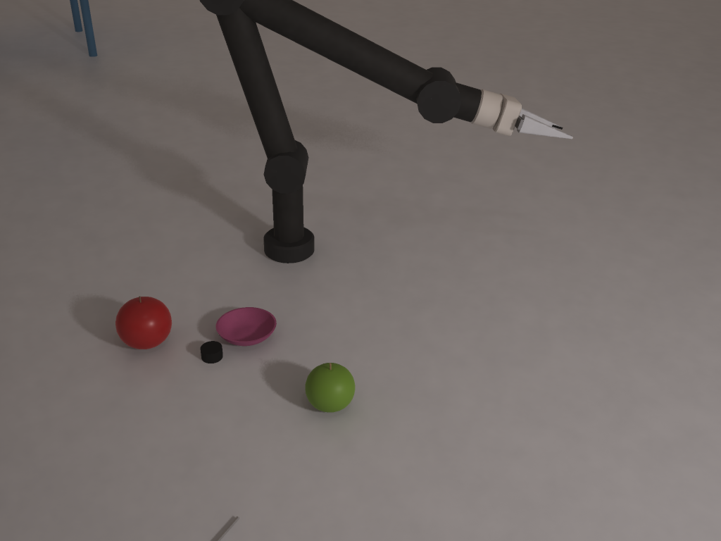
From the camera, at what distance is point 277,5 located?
1.137 m

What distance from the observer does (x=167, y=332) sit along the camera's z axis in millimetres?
1116

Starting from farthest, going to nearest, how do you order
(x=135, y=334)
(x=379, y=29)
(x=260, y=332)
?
(x=379, y=29) → (x=260, y=332) → (x=135, y=334)

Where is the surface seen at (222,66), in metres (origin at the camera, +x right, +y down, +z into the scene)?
(-0.472, -0.695, 2.453)

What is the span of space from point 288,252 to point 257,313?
191 mm

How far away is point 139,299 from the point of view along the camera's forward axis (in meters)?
1.097

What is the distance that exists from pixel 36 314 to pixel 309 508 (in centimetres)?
61.7

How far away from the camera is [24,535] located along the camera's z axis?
830mm

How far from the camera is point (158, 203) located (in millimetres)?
1558

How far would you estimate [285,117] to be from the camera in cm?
124.9

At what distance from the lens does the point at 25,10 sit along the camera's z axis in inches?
122.07

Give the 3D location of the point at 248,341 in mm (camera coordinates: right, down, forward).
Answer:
(-173, 110, 1110)

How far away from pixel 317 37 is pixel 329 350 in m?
0.502

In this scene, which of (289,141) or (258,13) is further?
(289,141)

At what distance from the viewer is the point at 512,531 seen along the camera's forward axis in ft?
2.791

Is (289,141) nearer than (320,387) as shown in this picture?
No

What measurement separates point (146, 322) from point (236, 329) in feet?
0.493
